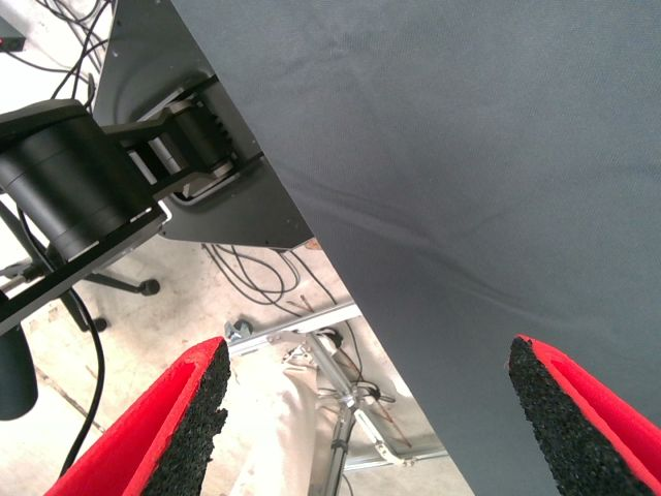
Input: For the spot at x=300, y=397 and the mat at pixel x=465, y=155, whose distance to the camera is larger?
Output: the spot at x=300, y=397
